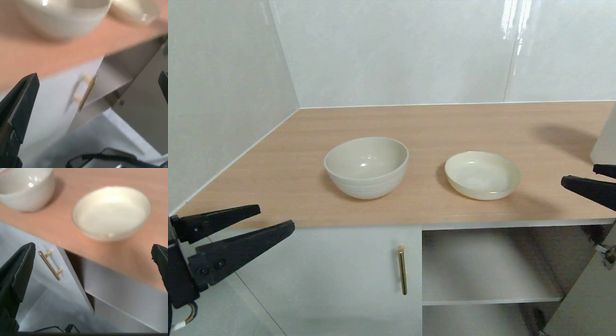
The spot at pixel (167, 10) or the spot at pixel (57, 66), farther from camera?
Answer:
The spot at pixel (167, 10).
The spot at pixel (166, 69) or the spot at pixel (144, 154), which one's closer?
Answer:
Should be the spot at pixel (166, 69).
Tell me how far it is between the spot at pixel (166, 69) and the spot at pixel (159, 136).
Answer:
40.9 cm
I want to know how far the spot at pixel (159, 136) is from the camera.
Answer:
Looks like 87.9 cm.
Compute the depth of the spot at pixel (70, 157) in camera coordinates.
Answer:
The camera is 90.1 cm from the spot at pixel (70, 157).
Guess how far the spot at pixel (109, 135) is from the lens.
Answer:
Approximately 104.6 cm.
